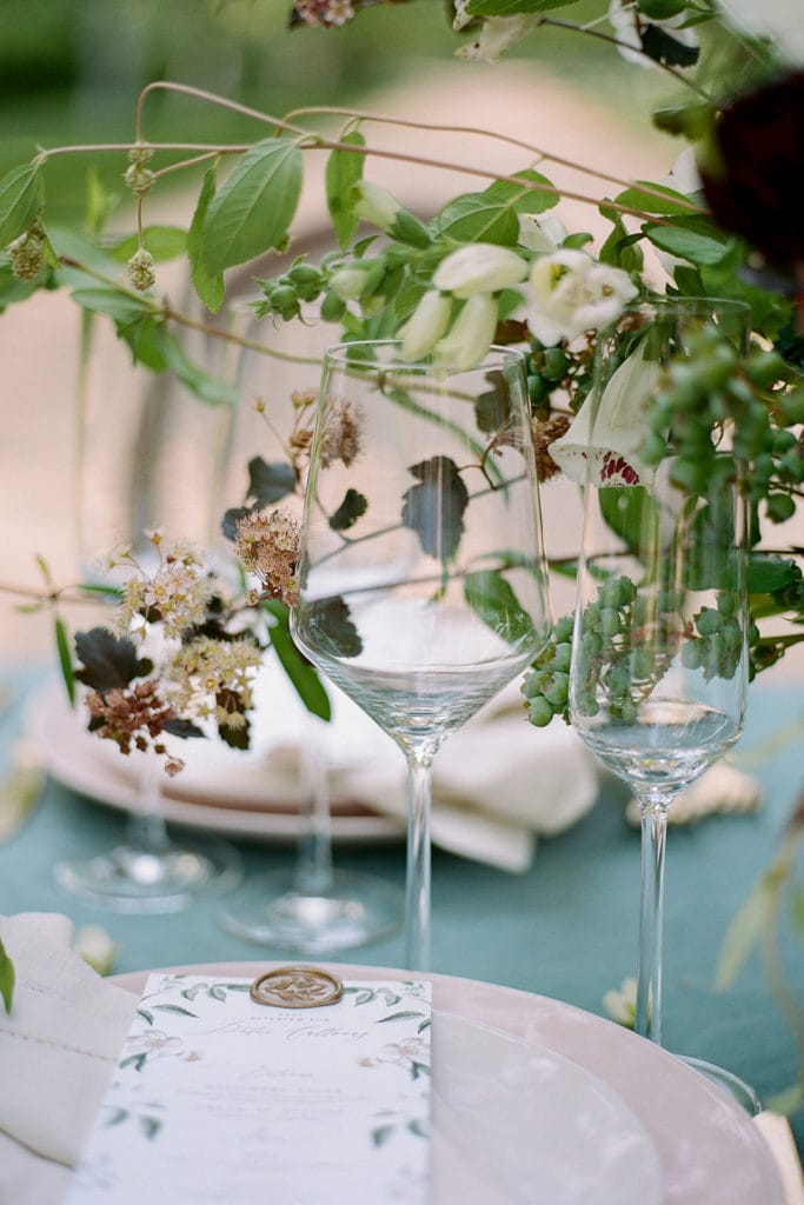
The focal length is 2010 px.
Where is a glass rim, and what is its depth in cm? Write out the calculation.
Pixel: (420, 364)
Edge pixels: (324, 354), (524, 361)
Span in pixels = √((524 − 324)² + (361 − 354)²) = 200 px
Real span ≈ 6.2 cm
Depth = focal length × real span / span in pixels = 2010 × 6.2 / 200 = 62.3 cm
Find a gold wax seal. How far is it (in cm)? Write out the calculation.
Pixel: (297, 987)
Edge pixels: (251, 989), (343, 987)
Span in pixels = √((343 − 251)² + (989 − 987)²) = 92 px
Real span ≈ 2.8 cm
Depth = focal length × real span / span in pixels = 2010 × 2.8 / 92 = 61.2 cm
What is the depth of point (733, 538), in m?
0.598
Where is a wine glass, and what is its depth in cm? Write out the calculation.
Pixel: (660, 613)
Edge pixels: (655, 306), (660, 1036)
Span in pixels = √((660 − 655)² + (1036 − 306)²) = 730 px
Real span ≈ 21.9 cm
Depth = focal length × real span / span in pixels = 2010 × 21.9 / 730 = 60.3 cm
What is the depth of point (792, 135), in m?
0.473
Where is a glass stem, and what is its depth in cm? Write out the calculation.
Pixel: (651, 917)
Edge pixels: (649, 1038), (653, 792)
Span in pixels = √((653 − 649)² + (1038 − 792)²) = 246 px
Real span ≈ 7.9 cm
Depth = focal length × real span / span in pixels = 2010 × 7.9 / 246 = 64.5 cm
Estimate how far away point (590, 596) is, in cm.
61.1
